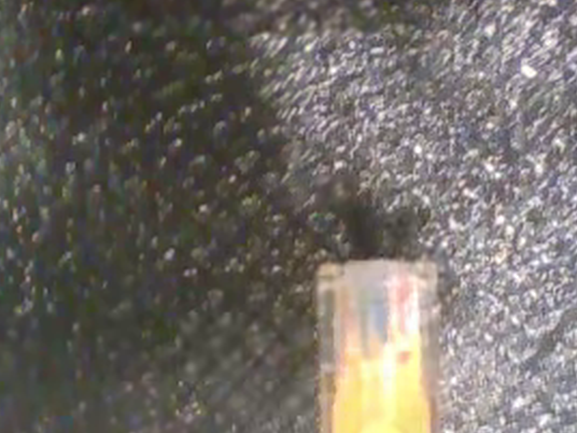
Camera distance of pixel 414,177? 36.1 centimetres
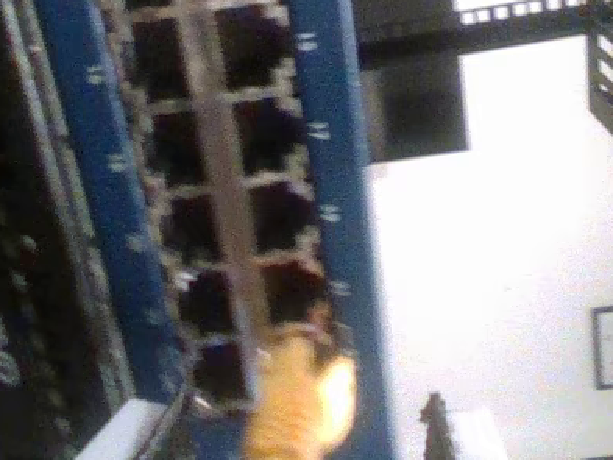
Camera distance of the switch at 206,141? 14.2 centimetres
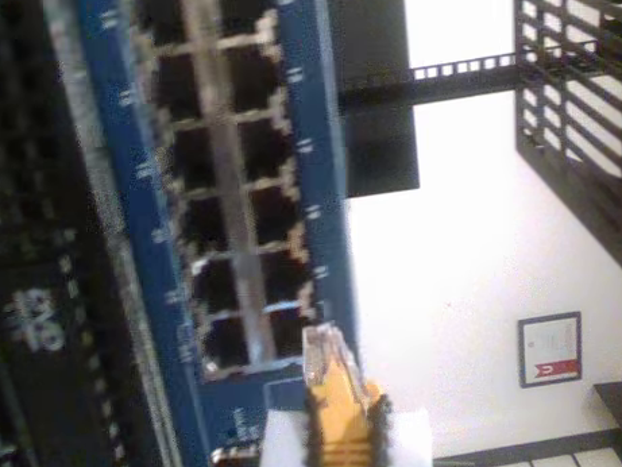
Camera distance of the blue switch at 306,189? 16.4 centimetres
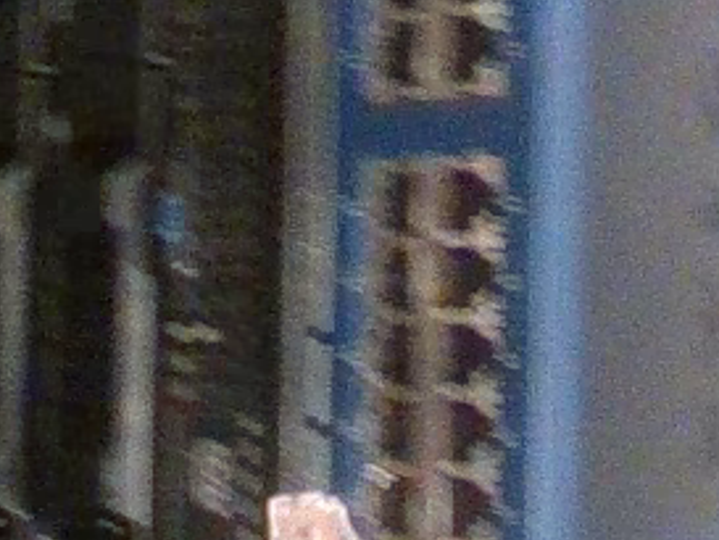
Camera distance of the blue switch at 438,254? 29.1 centimetres
